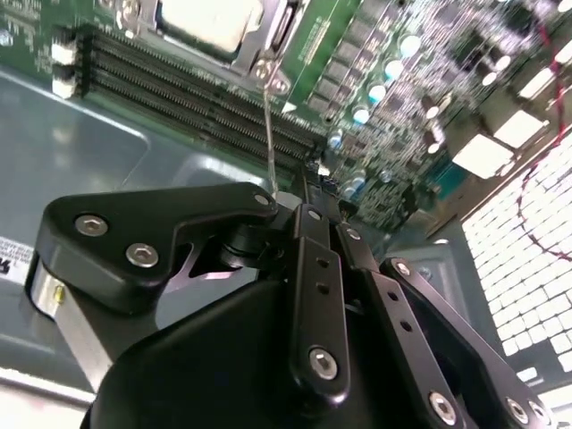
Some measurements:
Prompt: does point column 125, row 312 exceed 40 mm in distance from the camera
Response: yes

Prompt: If you stretched a string from point column 564, row 298 straight to point column 564, row 222, how long would it be? No need to be exact.
Response: 31 mm

Prompt: depth from camera for point column 21, row 107
No need to be exact.
Response: 190 mm

Prompt: What depth would a depth sensor at the camera report for point column 19, row 69? No need to be exact.
Response: 203 mm

Prompt: Point column 404, row 228 vs point column 381, row 328, which is nearer the lens?
Response: point column 381, row 328

